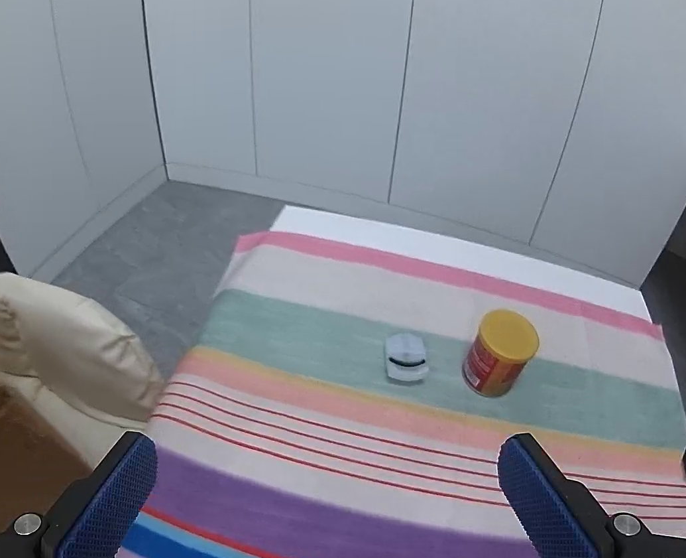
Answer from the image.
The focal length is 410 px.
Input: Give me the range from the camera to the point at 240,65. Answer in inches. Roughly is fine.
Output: 44 inches
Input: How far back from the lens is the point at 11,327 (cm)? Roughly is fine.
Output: 32 centimetres
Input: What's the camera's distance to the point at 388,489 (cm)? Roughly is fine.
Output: 28 centimetres
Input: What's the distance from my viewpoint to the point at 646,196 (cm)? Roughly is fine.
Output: 93 centimetres
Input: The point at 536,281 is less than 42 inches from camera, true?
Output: Yep
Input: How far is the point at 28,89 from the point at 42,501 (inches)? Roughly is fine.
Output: 44 inches
